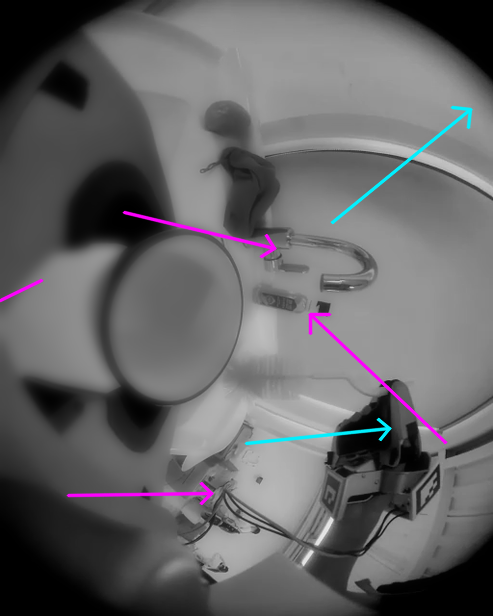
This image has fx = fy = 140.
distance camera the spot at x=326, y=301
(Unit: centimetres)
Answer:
52.7
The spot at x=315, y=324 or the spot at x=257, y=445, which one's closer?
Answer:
spot at x=315, y=324
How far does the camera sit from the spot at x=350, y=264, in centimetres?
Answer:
40.4
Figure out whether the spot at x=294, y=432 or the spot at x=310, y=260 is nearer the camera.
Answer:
spot at x=310, y=260
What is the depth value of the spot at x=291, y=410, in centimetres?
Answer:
110.6
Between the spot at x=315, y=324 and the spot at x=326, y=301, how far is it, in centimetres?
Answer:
13.7
